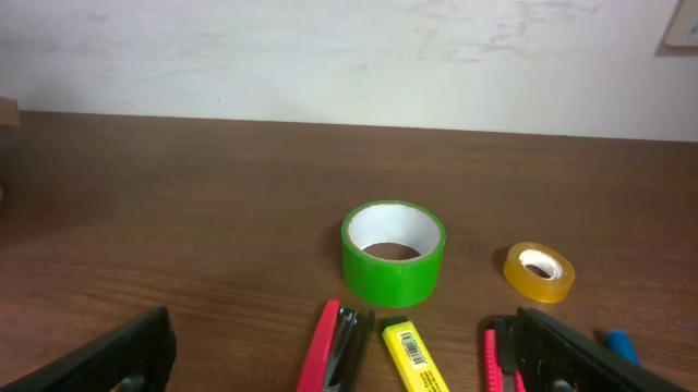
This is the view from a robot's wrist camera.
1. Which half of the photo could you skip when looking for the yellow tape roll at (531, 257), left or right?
left
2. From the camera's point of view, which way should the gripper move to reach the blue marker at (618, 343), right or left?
right
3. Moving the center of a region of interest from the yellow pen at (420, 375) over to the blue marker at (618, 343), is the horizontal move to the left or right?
right
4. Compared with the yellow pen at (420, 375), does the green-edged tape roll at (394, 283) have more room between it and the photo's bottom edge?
yes
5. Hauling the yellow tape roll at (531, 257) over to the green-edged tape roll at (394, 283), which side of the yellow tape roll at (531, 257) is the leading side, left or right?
left
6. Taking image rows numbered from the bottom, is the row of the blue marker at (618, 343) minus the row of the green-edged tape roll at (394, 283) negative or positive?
negative
